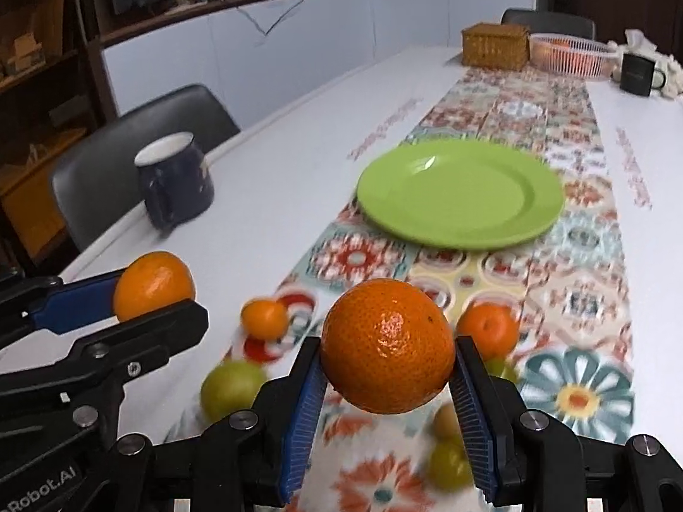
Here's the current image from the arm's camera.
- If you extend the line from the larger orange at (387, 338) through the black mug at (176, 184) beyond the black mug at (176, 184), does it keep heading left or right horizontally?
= left
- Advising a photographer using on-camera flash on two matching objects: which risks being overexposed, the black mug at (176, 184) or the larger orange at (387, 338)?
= the larger orange
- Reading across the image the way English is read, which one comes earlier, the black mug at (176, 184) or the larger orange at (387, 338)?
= the black mug
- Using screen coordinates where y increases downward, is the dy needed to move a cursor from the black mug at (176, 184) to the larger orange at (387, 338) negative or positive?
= positive
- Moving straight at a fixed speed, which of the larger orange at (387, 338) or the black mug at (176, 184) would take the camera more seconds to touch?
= the black mug
